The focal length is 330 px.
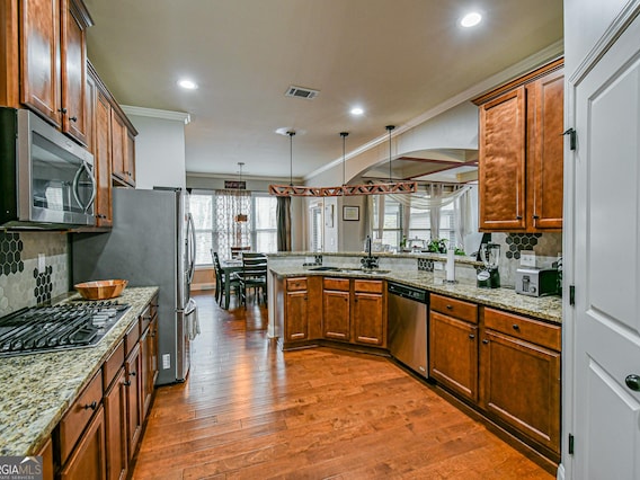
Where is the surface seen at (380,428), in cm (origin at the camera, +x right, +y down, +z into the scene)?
(41, 128, 225)

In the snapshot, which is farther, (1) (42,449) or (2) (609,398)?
(2) (609,398)

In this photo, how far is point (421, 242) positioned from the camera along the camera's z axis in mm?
7860

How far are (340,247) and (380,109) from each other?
10.7 feet

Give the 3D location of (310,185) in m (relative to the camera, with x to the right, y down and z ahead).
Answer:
(-0.23, -1.38, 8.40)

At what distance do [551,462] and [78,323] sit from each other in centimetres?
264

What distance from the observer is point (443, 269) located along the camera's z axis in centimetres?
346

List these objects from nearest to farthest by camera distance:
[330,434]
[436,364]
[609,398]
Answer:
[609,398]
[330,434]
[436,364]

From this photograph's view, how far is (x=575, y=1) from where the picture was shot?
1.52 metres

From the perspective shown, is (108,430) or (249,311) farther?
(249,311)

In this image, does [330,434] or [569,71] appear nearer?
[569,71]

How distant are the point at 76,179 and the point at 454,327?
8.46ft

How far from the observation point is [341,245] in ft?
22.0

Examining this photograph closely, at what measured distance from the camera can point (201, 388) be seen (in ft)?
9.55

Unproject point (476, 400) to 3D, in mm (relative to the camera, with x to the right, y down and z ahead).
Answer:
(1118, 1146, 2339)

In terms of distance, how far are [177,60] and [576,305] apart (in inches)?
128

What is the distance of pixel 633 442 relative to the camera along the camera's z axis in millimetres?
1046

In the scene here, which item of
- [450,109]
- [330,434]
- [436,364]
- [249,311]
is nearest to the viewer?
[330,434]

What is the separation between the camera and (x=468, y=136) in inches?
133

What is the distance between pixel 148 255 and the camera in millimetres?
2824

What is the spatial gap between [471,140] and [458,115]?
1.28 ft

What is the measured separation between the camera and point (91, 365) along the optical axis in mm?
1226

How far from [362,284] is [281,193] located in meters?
1.71
